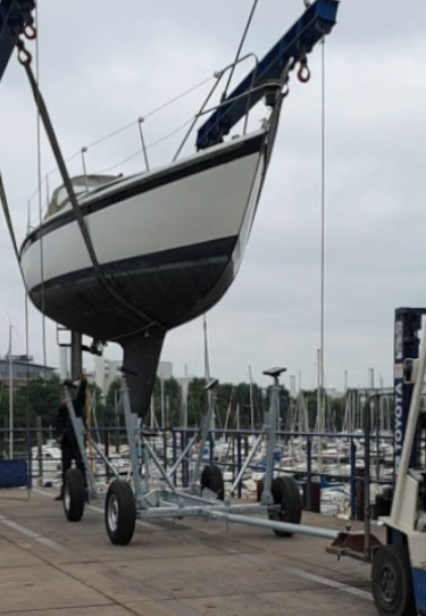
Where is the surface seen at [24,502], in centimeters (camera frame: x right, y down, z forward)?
(-309, 320, 1653)

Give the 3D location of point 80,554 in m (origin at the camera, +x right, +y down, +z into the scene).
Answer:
(-1.44, 2.66, 10.88)

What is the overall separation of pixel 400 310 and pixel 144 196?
16.9 ft

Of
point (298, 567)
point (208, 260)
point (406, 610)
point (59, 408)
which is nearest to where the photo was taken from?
point (406, 610)

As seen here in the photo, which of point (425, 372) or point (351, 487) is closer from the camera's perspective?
point (425, 372)

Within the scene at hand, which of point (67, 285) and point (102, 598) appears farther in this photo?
point (67, 285)

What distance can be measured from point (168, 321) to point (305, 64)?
3.89m

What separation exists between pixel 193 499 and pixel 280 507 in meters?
1.15

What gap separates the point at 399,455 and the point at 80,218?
6.37 m

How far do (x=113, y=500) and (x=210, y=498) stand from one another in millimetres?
2072

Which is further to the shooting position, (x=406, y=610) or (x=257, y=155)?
(x=257, y=155)

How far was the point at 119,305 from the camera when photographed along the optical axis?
1357 cm

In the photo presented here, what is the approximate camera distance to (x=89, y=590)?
875 cm

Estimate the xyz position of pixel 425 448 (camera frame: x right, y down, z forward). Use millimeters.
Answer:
(1618, 1069, 7621)

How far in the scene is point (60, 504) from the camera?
16.3 metres

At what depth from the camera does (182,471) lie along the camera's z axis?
17.7 m

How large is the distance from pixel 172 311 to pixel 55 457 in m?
11.4

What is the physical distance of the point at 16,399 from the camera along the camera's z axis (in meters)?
30.4

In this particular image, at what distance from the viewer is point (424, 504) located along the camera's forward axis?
287 inches

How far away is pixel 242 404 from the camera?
35.6m

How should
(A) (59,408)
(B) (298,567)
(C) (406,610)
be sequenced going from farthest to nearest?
(A) (59,408) > (B) (298,567) > (C) (406,610)

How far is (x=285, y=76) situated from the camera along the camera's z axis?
39.4 ft

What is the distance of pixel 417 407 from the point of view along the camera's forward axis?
23.8ft
